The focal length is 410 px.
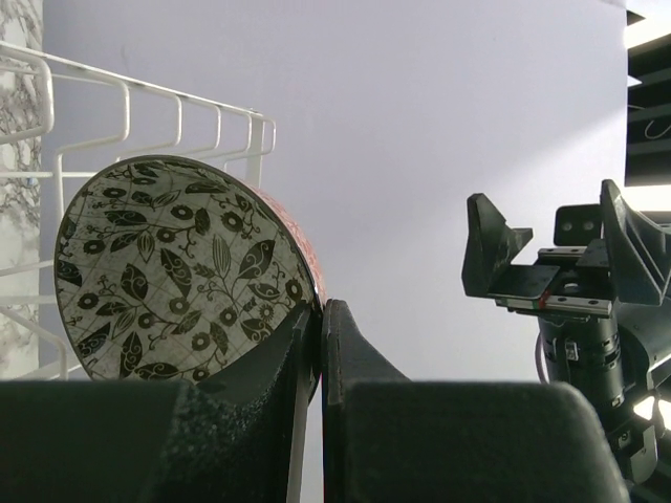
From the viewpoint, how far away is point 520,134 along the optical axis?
696 millimetres

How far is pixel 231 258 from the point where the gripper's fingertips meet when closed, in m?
0.06

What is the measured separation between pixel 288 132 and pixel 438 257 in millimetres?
303

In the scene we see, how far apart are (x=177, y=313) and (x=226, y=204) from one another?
60mm

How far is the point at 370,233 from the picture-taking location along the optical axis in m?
0.62

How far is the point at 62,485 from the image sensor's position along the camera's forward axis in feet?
0.10

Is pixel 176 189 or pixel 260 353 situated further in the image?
pixel 176 189

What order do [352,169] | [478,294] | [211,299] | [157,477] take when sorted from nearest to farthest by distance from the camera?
[157,477] → [211,299] → [478,294] → [352,169]

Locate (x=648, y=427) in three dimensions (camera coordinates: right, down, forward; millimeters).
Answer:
(257, 141, 338)

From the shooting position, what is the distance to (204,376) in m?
0.19

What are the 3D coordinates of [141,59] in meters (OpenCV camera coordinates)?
(-0.248, -0.248, 0.509)

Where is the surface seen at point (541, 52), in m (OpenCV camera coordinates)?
(0.347, -0.351, 0.698)

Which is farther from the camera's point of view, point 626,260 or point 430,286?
point 430,286

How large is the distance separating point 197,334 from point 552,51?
0.78 meters

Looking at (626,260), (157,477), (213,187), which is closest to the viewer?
(157,477)

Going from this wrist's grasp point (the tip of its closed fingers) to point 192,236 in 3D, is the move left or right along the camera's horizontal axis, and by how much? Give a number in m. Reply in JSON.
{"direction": "left", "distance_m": 0.060}

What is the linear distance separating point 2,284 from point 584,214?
0.53m

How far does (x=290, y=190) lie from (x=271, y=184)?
0.03m

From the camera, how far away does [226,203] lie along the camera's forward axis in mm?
174

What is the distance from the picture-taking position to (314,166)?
1.941 ft

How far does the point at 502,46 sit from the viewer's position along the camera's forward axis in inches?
26.51

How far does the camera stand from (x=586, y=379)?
1.083 ft

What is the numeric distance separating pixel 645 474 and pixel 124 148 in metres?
0.64

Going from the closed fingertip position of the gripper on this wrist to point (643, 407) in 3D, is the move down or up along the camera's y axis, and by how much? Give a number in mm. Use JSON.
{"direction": "down", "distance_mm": 108}

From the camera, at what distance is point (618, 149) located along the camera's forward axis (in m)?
0.77

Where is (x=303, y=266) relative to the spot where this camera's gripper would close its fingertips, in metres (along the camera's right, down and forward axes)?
(-0.005, -0.015, -0.014)

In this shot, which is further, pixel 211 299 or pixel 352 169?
pixel 352 169
